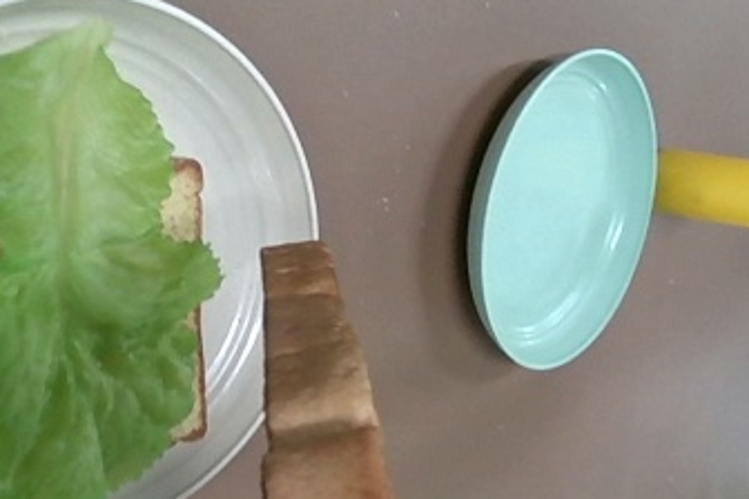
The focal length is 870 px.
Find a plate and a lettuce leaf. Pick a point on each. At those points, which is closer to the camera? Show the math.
Plate: at (560, 219), depth ≈ 58.2 cm
Lettuce leaf: at (59, 341), depth ≈ 29.1 cm
Comparison: 29.1 < 58.2
Closer: lettuce leaf
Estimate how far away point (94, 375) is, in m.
0.30
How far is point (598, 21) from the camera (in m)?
0.56
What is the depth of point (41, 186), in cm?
28.3
